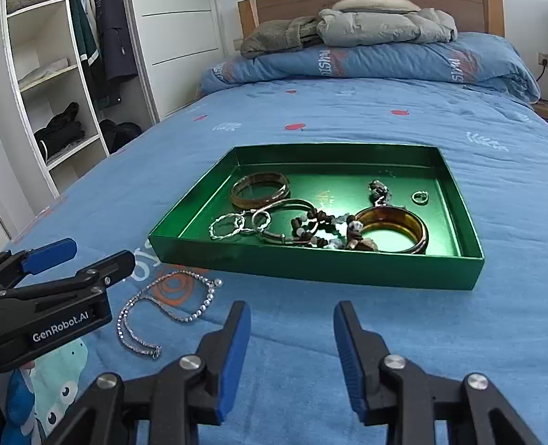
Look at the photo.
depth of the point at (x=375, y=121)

~538 mm.

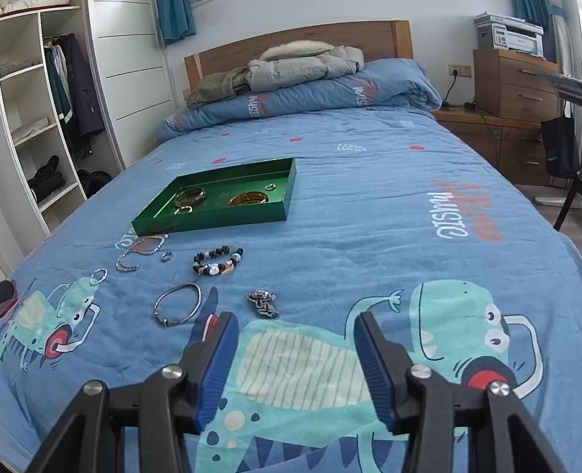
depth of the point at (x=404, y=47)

~1375 mm.

